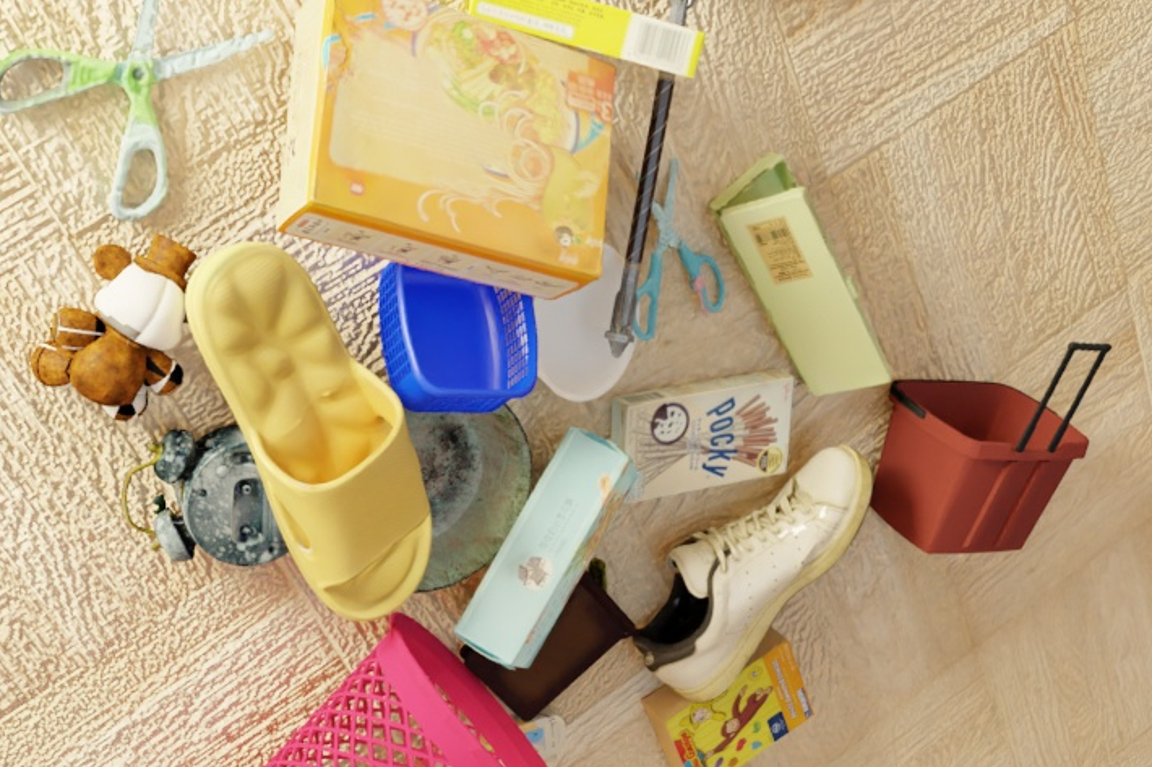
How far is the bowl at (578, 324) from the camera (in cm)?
103.9
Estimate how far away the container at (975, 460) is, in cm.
120.9
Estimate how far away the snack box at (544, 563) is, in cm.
107.3
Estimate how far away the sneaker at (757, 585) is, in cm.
117.6
